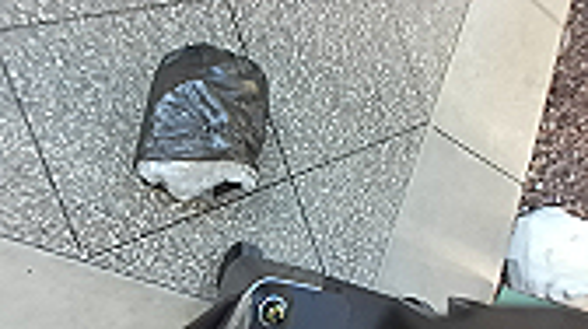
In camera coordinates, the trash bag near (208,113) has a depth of 698 millimeters.
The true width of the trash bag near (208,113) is 259 millimeters.
